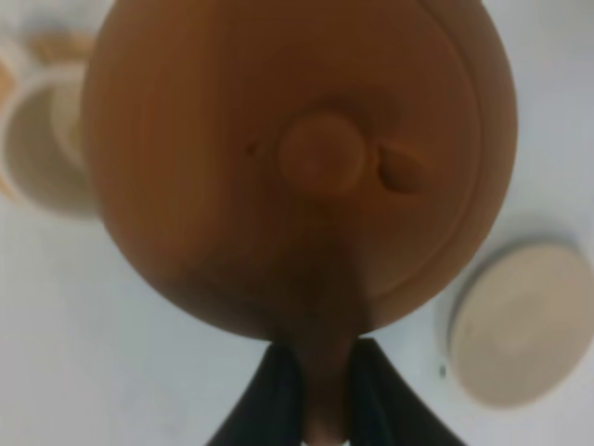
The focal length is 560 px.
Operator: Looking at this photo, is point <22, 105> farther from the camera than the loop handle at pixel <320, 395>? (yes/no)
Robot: yes
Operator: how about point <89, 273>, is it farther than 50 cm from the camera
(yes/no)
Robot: no
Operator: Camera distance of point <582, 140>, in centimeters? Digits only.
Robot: 32.4
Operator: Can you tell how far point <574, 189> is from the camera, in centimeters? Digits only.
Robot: 33.0
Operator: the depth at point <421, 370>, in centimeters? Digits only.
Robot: 32.1
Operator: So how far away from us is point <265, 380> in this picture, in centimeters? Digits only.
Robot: 9.8
